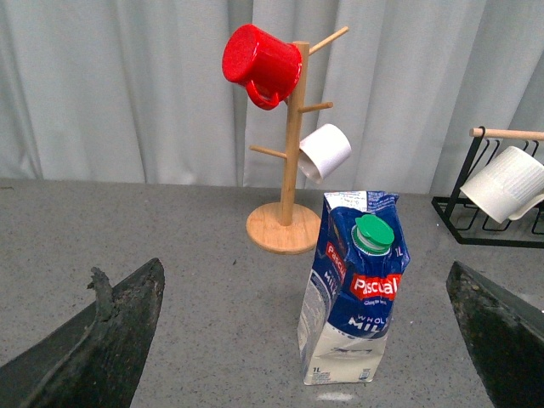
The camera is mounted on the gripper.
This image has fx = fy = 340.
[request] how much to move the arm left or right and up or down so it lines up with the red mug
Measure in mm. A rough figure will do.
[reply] left by 22 mm and up by 20 mm
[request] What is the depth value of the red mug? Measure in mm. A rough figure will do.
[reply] approximately 370 mm
